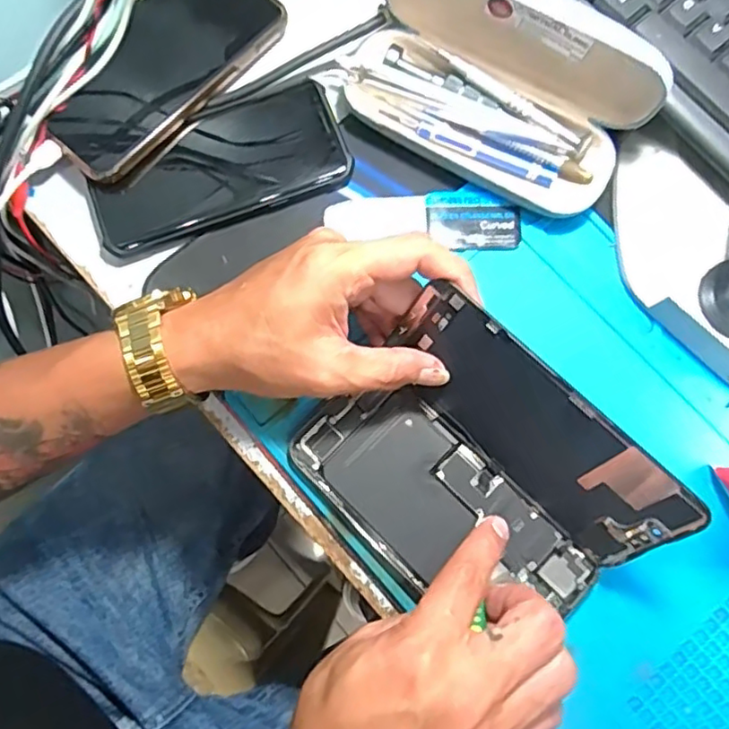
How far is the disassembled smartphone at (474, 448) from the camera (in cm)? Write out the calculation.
Opposite edges: (425, 286), (704, 530)
Real size parallel to the image plane ≈ 17.9 cm
Size in pixels = √((704 − 425)² + (530 − 286)²) = 371 px
Focal length ≈ 620 px
Distance from the camera = focal length × real size ÷ size in pixels = 620 × 17.9 ÷ 371 = 29.9 cm
